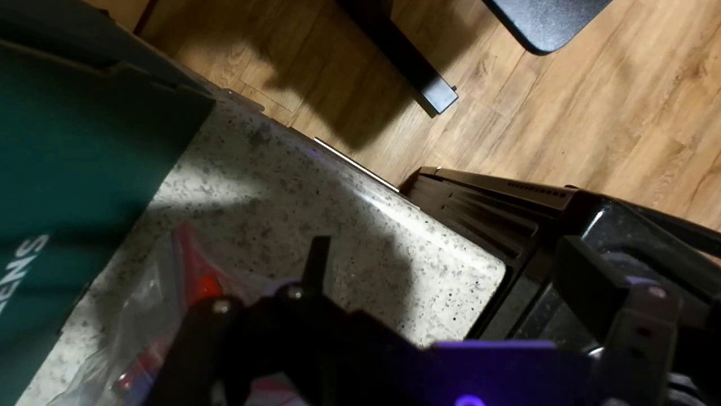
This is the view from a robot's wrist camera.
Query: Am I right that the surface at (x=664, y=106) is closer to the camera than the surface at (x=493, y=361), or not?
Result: No
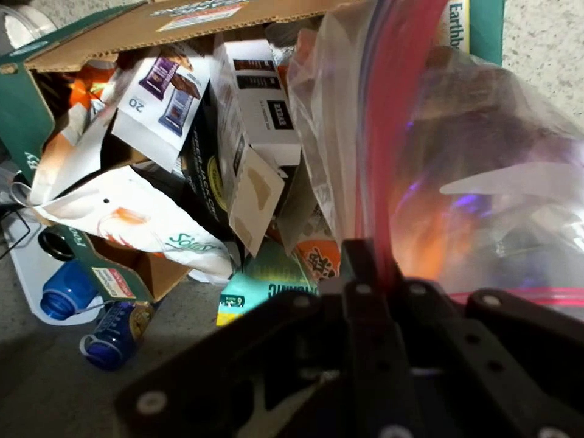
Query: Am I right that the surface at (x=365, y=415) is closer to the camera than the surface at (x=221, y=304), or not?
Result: Yes
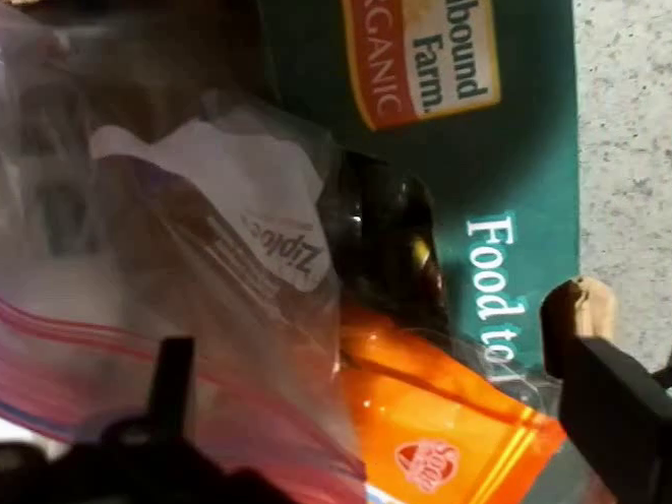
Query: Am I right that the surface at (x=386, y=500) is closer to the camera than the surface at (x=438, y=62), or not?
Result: No
